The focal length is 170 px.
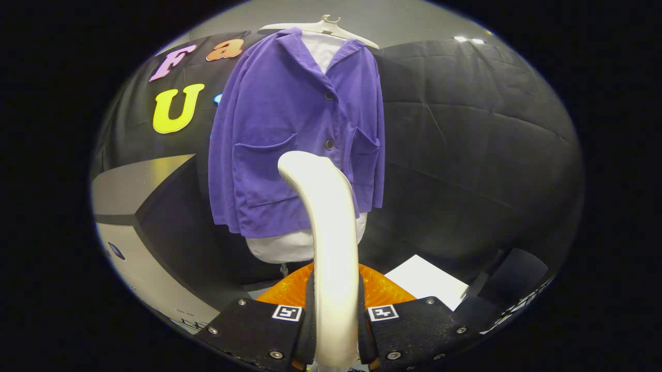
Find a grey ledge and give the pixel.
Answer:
(129, 186)

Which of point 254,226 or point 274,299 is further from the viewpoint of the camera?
point 254,226

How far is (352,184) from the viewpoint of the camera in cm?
40.5

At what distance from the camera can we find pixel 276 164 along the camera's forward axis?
0.319 m

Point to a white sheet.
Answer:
[426, 279]

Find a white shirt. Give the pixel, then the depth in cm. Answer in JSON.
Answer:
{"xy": [289, 248], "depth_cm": 41.1}

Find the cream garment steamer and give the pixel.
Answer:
(325, 222)

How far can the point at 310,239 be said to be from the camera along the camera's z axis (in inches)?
16.95

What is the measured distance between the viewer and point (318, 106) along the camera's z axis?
1.002ft

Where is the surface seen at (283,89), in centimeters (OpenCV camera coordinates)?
(-10.5, -23.7, 26.6)

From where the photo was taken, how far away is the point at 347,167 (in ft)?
1.188

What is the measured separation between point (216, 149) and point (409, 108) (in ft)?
2.699

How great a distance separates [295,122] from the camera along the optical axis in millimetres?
305

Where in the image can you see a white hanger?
[323, 27]

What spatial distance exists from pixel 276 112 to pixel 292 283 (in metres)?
0.322

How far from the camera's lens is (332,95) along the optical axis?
295 mm

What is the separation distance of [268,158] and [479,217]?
79.9 centimetres

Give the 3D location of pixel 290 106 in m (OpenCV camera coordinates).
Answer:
(-0.089, -0.198, 0.288)

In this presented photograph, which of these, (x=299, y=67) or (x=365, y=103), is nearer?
(x=299, y=67)

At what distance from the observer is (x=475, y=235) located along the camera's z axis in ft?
1.779

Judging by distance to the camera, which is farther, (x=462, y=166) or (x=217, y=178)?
(x=462, y=166)

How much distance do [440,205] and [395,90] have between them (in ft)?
2.346

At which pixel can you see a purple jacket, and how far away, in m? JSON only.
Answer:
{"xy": [289, 135], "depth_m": 0.310}
